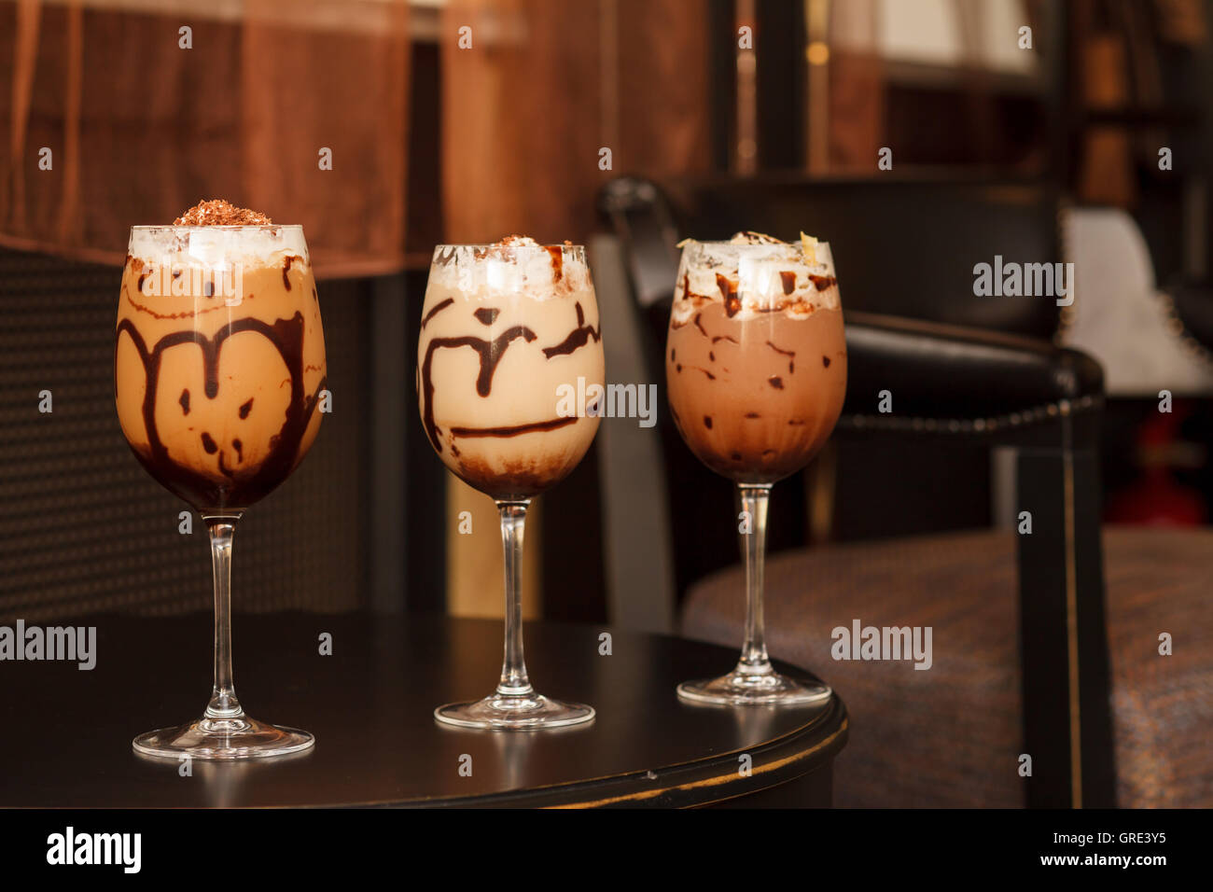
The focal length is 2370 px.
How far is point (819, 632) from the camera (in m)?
1.46
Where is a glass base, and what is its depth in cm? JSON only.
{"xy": [223, 739], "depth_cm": 92.4}
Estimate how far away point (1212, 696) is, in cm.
133.5
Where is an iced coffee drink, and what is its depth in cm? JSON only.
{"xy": [221, 408], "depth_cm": 91.9}
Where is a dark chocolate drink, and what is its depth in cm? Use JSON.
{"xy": [756, 357], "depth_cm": 103.3}
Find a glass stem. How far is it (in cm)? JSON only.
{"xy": [222, 617], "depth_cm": 93.1}
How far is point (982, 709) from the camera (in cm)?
136.6
